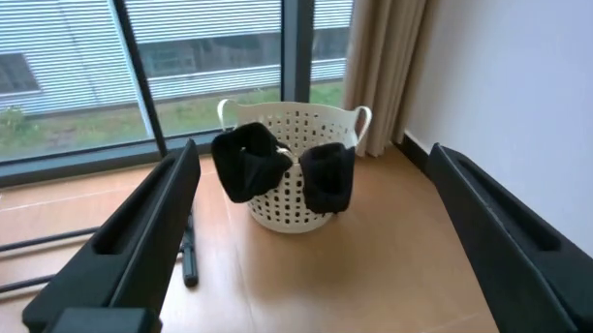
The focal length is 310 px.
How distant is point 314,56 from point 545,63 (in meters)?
0.79

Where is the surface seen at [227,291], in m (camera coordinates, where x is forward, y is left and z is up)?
(0.855, 0.191, -0.347)

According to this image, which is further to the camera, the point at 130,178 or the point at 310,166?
the point at 130,178

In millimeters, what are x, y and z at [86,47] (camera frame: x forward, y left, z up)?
(1014, 693, 393)

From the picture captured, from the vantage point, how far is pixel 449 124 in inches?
49.69

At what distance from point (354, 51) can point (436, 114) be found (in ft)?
1.46

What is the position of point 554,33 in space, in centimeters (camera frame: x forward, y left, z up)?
(84.9, -69.6, 35.9)

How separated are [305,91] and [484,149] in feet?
2.41

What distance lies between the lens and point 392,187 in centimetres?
123.7

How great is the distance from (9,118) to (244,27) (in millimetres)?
875

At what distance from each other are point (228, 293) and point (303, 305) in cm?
20.9

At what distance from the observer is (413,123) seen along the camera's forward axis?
145.5cm

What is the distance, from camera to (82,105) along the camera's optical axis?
43.64 inches

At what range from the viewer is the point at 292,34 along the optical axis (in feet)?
4.03

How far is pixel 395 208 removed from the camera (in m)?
1.15

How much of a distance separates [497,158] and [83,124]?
1500 mm

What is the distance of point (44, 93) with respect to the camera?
1035mm

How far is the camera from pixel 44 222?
98.9cm

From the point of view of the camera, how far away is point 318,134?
45.96 inches

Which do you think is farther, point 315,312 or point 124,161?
point 124,161

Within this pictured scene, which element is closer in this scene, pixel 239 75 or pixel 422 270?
pixel 422 270
